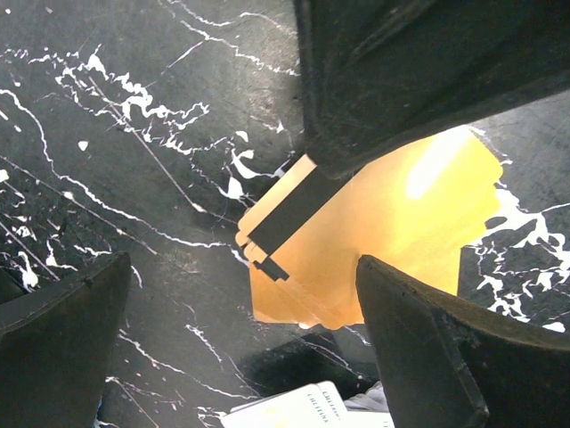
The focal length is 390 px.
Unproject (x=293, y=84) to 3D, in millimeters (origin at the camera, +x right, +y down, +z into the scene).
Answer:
(3, -53, 159)

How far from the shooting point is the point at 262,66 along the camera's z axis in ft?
0.516

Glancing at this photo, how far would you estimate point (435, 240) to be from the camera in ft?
0.514

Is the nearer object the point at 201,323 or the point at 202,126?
the point at 202,126

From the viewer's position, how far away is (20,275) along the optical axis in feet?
0.636

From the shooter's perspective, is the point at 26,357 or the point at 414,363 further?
the point at 414,363

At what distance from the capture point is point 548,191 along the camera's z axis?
0.166 m

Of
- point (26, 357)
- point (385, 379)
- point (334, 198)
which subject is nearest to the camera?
point (26, 357)

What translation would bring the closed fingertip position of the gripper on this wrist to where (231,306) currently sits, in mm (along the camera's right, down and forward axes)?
(-10, 27, 43)

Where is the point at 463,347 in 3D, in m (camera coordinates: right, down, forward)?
(0.036, 0.027, 0.080)

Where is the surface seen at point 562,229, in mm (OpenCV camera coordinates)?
(115, 7, 170)

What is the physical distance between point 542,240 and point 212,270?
0.145m

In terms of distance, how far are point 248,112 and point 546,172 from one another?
123 mm

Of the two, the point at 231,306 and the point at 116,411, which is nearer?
the point at 231,306

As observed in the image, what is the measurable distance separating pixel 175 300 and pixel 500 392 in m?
0.155

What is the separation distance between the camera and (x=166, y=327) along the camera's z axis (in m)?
0.198

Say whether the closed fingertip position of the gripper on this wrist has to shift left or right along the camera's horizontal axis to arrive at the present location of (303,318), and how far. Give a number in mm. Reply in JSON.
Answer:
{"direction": "right", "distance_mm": 25}

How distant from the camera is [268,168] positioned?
17.0 centimetres

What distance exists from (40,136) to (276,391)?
0.575ft

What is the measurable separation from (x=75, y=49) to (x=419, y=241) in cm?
16.5

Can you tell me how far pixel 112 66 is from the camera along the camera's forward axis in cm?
16.0

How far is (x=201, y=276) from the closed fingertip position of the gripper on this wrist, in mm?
47

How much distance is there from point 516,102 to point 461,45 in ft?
0.047

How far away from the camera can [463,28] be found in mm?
71

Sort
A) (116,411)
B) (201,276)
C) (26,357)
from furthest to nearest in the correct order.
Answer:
(116,411), (201,276), (26,357)

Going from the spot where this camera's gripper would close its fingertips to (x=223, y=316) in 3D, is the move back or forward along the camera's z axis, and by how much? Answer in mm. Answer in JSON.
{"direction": "forward", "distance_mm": 45}

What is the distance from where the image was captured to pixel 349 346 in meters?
0.193
